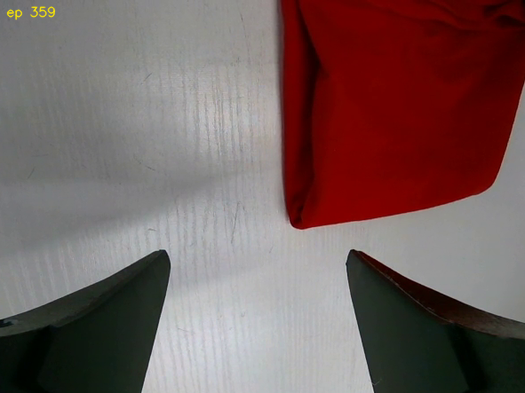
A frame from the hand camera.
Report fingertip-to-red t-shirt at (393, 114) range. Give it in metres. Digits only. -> 0.115
